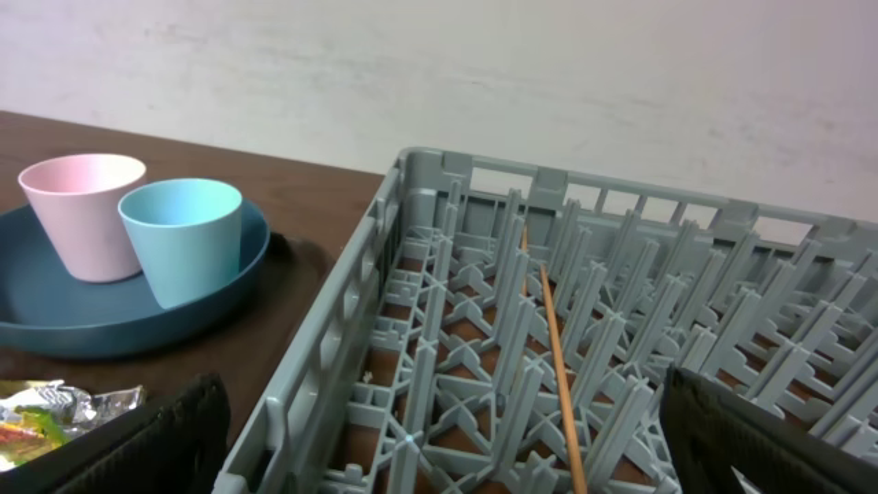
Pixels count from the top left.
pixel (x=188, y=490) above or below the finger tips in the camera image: below
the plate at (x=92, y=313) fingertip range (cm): 34
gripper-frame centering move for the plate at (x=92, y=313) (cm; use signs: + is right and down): -25, 11
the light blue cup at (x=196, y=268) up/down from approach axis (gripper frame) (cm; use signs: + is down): 7
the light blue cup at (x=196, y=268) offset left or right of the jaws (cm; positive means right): -16
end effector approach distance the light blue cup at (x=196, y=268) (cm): 19
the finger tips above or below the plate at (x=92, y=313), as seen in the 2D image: below
